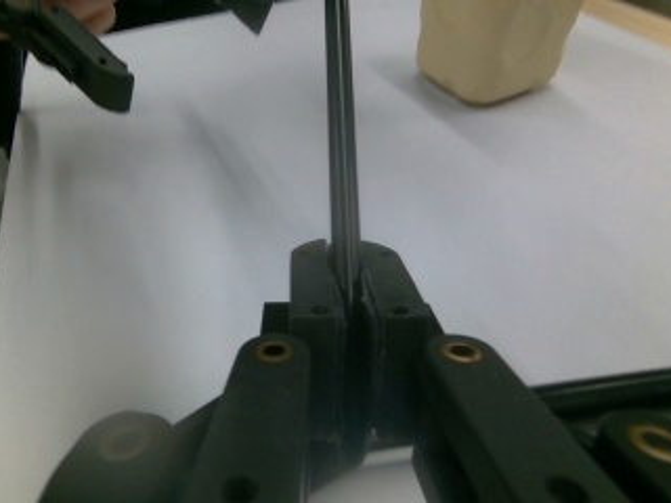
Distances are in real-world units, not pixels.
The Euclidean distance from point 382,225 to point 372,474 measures 127 mm.
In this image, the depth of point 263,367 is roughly 67 mm.
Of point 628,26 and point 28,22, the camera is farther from point 628,26.
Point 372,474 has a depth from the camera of 161 mm.
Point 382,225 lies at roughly 248 mm from the camera.
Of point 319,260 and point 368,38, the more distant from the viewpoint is point 368,38.
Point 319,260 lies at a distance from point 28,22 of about 158 mm.
